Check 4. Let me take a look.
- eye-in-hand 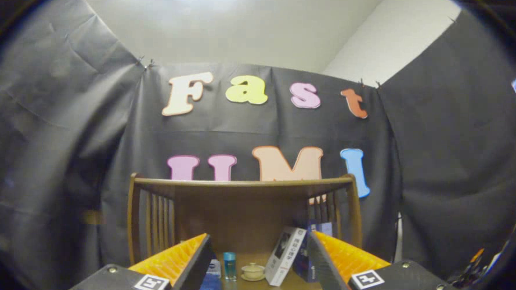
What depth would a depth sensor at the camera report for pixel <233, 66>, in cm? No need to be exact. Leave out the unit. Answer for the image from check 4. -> 127
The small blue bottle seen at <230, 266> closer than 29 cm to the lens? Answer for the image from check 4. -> no
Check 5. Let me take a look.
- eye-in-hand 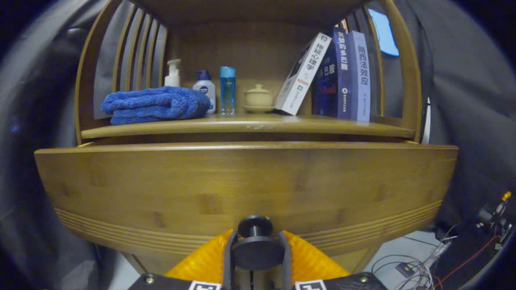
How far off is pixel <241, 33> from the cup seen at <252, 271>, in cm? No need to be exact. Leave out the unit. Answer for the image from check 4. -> 272
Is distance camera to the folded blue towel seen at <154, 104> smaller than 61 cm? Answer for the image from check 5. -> yes
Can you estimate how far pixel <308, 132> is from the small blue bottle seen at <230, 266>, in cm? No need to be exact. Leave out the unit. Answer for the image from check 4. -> 87
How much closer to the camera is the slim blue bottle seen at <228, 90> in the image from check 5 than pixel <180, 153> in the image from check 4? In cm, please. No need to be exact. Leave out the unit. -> 41
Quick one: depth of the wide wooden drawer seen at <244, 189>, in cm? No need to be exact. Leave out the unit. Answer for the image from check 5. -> 14
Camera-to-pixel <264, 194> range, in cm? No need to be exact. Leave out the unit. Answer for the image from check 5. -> 14
